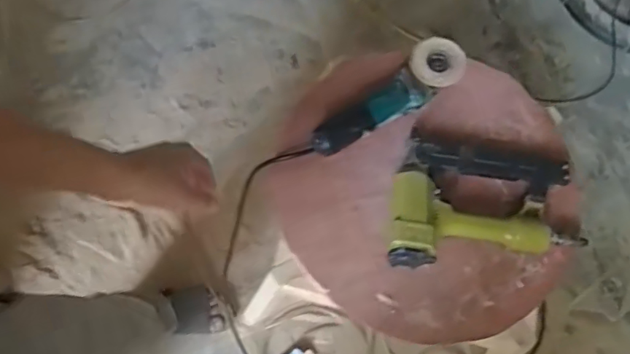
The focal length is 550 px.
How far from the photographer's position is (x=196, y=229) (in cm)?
126.4

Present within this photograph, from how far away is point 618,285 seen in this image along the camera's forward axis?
1280 mm

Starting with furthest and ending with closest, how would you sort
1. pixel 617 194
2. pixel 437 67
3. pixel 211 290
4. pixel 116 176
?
1. pixel 617 194
2. pixel 211 290
3. pixel 437 67
4. pixel 116 176

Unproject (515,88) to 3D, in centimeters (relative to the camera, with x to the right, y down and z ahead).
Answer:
(37.5, -16.6, 102.5)

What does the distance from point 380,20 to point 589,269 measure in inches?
32.43

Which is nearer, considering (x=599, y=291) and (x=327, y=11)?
(x=599, y=291)

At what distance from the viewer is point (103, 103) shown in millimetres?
1433

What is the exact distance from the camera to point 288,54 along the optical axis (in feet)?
4.858

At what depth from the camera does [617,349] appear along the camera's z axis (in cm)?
125.6

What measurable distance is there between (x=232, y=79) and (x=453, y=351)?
88.0 centimetres

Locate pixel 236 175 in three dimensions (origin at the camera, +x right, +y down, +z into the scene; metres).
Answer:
(-0.187, -0.004, 1.306)

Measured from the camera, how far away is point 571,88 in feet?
4.747

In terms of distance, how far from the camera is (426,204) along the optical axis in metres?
0.864

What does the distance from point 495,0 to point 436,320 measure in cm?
101.9

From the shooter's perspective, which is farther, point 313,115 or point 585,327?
point 585,327

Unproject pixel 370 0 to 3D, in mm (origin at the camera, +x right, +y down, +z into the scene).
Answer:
(151, -477, 1478)

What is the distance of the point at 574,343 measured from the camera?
1.265m

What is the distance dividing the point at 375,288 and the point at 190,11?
37.62 inches

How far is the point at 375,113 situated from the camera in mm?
937

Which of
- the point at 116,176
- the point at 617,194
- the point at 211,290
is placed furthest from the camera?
the point at 617,194

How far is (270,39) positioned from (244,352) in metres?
0.810

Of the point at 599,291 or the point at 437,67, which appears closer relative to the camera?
the point at 437,67

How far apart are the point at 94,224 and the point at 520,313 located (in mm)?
962
